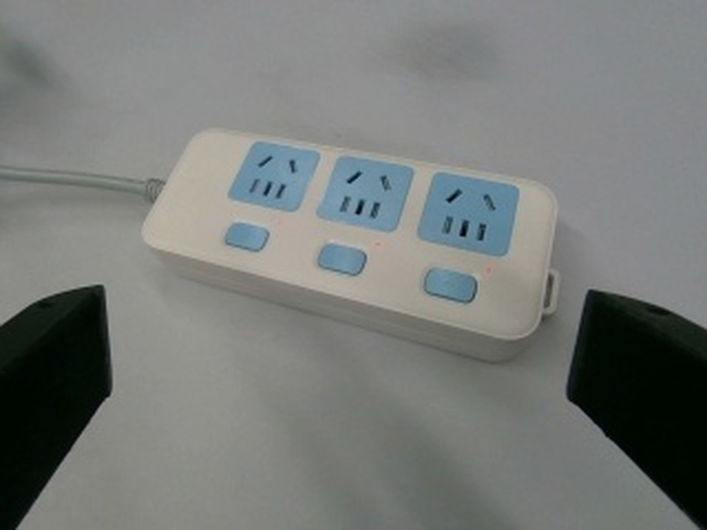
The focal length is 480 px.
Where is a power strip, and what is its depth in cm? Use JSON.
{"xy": [398, 246], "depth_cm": 18.7}
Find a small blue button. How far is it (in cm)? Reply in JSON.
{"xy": [343, 259], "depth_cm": 18.9}
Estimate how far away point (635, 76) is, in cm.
24.2
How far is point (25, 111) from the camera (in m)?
0.32
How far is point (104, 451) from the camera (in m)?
0.20
